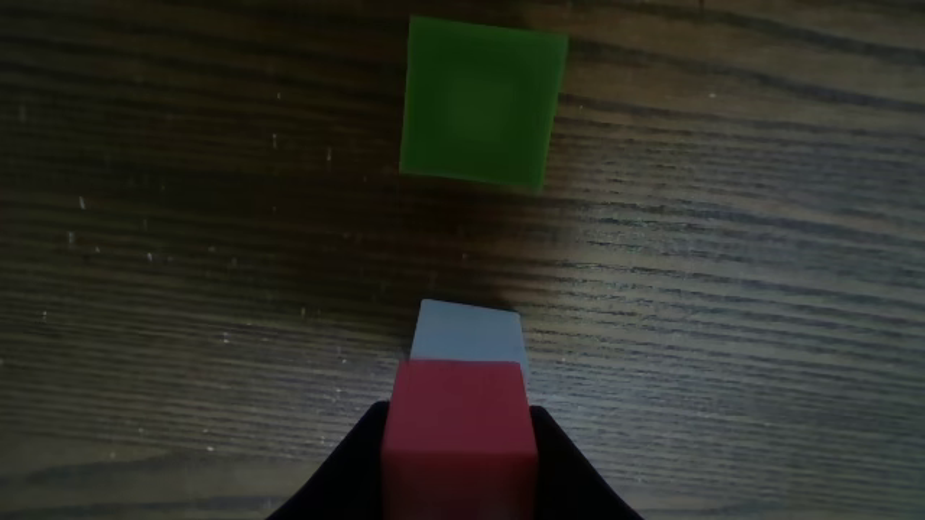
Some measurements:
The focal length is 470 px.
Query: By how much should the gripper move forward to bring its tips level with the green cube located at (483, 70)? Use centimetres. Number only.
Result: 1.5
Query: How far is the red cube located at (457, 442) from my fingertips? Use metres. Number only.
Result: 0.023
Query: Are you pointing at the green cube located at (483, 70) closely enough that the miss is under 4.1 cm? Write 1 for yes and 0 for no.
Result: 0
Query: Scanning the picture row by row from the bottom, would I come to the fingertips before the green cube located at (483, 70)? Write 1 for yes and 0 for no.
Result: 1
